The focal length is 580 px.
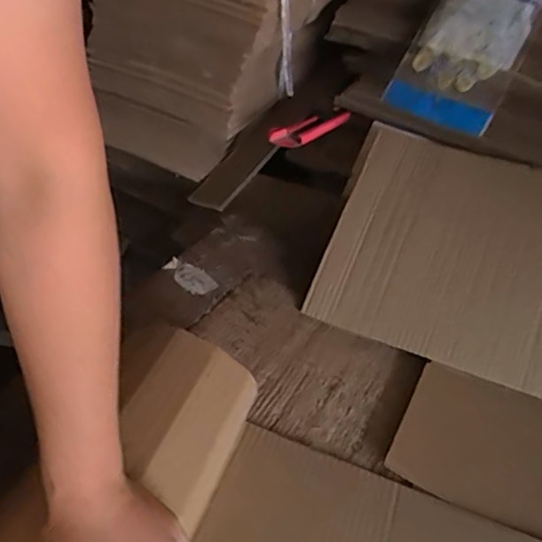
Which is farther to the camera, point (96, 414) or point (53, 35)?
point (96, 414)

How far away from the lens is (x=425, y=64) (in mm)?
756

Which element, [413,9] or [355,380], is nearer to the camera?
[355,380]

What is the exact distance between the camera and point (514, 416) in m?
0.597

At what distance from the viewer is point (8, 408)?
0.541m

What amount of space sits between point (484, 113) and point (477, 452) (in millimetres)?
379

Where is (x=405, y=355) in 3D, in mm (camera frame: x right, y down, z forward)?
(148, 93, 649)

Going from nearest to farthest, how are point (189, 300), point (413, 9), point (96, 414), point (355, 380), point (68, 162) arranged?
point (68, 162), point (96, 414), point (355, 380), point (189, 300), point (413, 9)

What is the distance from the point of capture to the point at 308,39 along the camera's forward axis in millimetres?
867

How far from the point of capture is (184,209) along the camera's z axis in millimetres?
856

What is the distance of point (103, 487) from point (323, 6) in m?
0.742

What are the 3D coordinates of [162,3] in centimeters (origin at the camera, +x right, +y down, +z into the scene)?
(-15.2, -37.3, 81.6)

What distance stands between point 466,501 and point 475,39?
1.678ft

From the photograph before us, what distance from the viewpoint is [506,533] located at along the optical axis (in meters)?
0.507

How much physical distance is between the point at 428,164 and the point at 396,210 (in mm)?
75

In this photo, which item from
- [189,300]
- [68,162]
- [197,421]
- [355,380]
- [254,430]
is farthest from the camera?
[189,300]

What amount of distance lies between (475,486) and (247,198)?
1.603 ft

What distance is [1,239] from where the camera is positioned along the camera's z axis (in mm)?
303

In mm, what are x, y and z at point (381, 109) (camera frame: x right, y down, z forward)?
(147, -214, 789)

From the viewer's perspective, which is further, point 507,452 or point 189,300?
point 189,300

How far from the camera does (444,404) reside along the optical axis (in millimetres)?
594

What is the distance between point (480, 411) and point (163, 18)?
2.157ft

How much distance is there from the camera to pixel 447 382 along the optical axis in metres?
0.617
